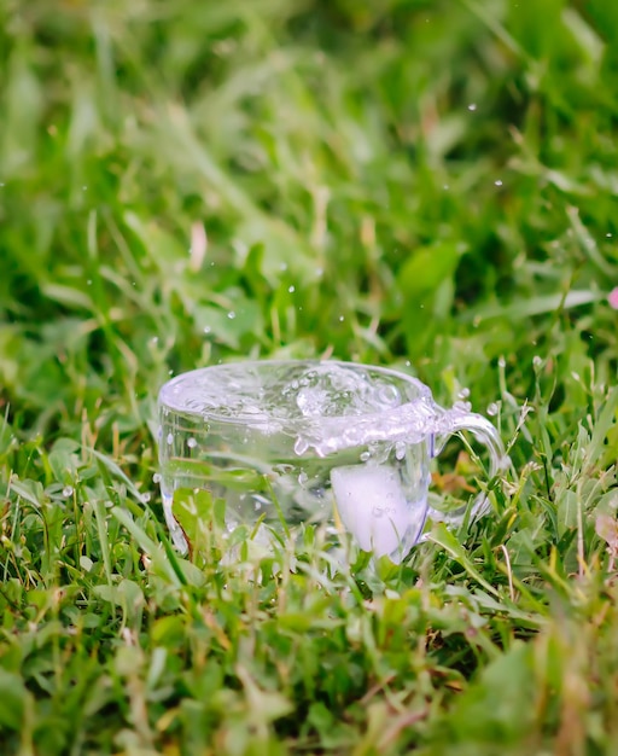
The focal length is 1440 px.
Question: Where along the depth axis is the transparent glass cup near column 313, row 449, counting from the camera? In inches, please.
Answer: Approximately 18.0 in.

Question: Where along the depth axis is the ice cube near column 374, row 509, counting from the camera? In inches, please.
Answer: Approximately 18.2 in.

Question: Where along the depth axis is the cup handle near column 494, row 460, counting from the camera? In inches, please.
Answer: Approximately 19.1 in.

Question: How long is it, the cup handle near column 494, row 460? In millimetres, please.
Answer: Approximately 38 mm.

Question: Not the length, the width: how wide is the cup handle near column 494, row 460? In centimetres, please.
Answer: Approximately 2.6 cm.

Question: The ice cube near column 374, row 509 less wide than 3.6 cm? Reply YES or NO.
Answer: YES.

